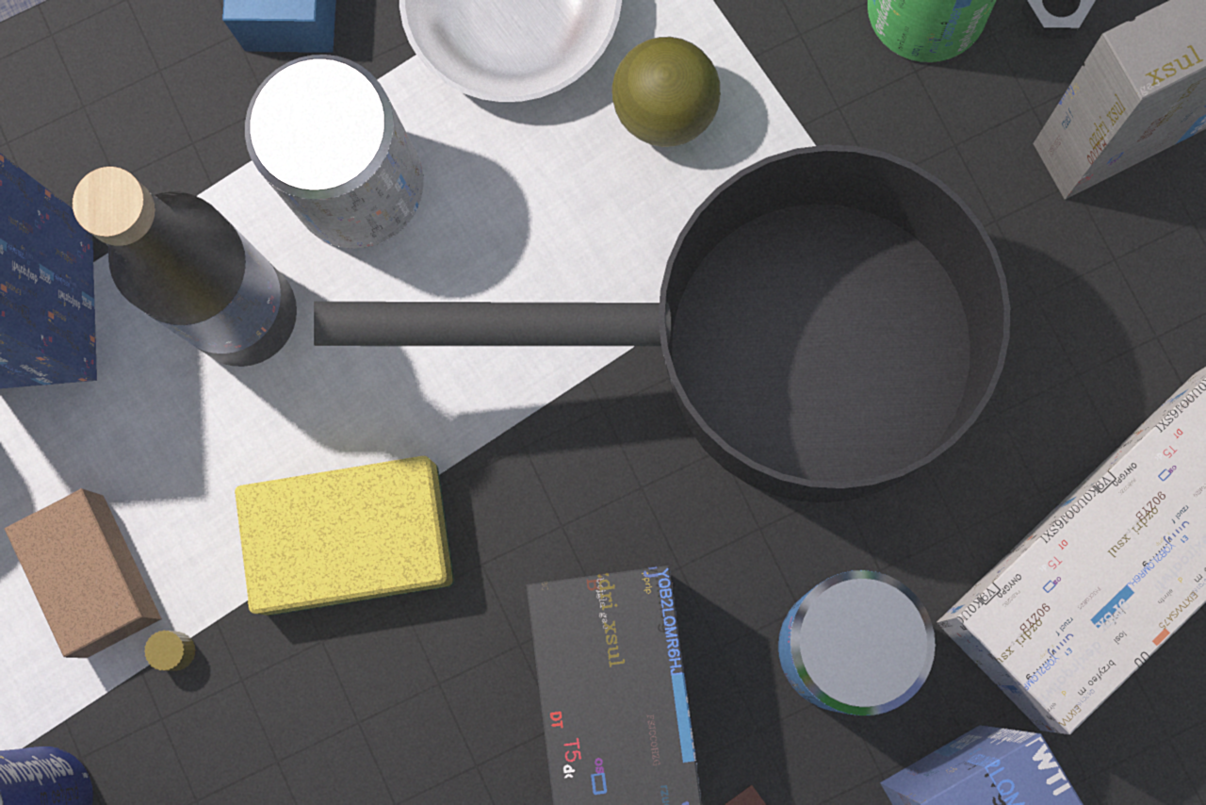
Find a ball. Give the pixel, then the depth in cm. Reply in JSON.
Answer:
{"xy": [666, 91], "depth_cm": 93.7}

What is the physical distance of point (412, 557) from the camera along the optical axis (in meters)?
0.928

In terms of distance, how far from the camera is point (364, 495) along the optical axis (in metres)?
0.934

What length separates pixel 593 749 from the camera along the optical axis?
0.869 metres

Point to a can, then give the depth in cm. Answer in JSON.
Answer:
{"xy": [857, 644], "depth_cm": 82.4}

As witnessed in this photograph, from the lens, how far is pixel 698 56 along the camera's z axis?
3.108ft

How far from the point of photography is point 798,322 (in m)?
0.968

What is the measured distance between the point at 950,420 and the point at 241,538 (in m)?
0.377

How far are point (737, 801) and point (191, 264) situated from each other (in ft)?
1.273

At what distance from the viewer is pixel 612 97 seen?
96.1 cm

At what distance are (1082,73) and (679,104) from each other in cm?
20.4

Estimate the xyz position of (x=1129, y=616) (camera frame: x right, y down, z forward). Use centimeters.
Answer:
(25.3, 10.3, 86.7)

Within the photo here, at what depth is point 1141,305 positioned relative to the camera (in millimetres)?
965

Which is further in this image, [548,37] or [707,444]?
[548,37]

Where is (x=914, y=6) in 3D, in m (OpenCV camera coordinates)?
(0.158, -0.201, 0.917)

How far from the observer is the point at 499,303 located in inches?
34.42

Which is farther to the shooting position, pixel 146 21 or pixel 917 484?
pixel 146 21

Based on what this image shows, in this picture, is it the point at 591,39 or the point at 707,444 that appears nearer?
the point at 707,444

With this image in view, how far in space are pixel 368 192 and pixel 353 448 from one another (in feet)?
0.488
